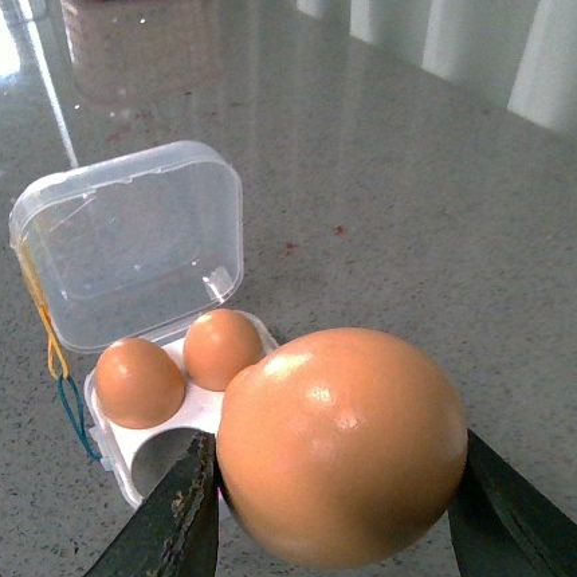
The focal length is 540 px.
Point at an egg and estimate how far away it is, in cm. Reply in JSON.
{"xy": [344, 430], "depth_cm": 8.0}
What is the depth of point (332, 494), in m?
0.079
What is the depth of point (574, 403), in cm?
30.1
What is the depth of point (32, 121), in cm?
58.2
